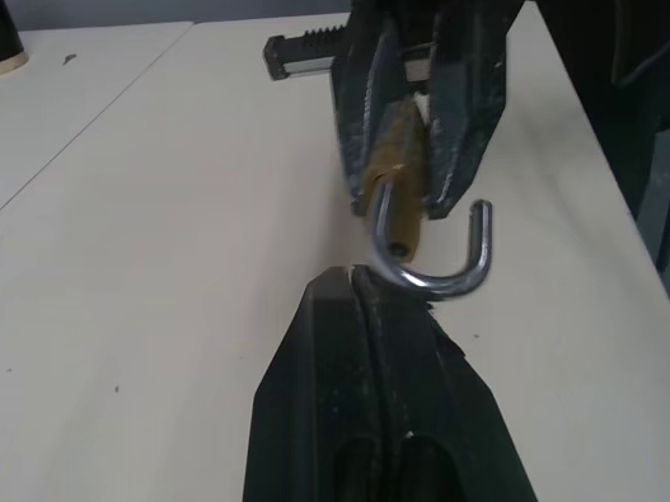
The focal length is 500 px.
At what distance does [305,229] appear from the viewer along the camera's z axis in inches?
10.58

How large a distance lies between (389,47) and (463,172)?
0.042 m

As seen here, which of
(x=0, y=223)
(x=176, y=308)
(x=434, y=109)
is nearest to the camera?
(x=434, y=109)

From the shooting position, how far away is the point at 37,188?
323mm

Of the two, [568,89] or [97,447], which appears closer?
[97,447]

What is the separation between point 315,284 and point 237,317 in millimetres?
150

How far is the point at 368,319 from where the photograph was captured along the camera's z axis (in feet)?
0.244

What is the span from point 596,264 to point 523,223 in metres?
0.040

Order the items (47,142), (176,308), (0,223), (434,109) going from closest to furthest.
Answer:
1. (434,109)
2. (176,308)
3. (0,223)
4. (47,142)

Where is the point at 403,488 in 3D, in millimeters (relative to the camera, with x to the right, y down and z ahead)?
(8, 29, 61)

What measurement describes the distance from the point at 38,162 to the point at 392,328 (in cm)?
36.3

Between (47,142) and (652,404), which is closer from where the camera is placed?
(652,404)

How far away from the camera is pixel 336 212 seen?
278mm

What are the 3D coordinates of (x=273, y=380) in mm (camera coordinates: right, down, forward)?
(-9, 18, 70)

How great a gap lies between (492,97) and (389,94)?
2.2 cm

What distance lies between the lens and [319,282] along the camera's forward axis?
3.40 inches

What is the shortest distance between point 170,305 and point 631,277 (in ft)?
0.695

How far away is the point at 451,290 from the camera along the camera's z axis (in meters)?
0.084

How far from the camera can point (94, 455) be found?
18.3cm

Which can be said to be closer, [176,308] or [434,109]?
[434,109]

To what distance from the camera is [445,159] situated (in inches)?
3.96

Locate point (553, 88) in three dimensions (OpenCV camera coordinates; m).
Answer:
(0.160, -0.120, 0.369)

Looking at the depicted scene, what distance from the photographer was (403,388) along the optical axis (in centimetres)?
6.4
